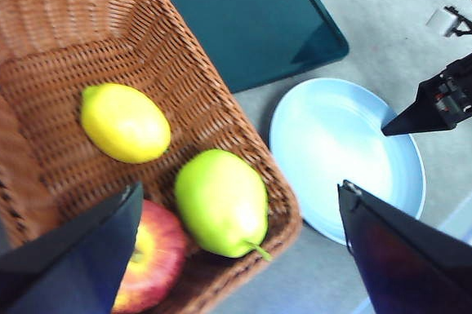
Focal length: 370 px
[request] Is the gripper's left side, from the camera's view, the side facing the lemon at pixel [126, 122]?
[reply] Yes
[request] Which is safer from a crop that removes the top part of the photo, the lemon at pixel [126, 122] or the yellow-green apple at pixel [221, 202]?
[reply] The yellow-green apple
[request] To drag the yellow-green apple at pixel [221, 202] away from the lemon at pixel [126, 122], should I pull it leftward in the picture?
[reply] No
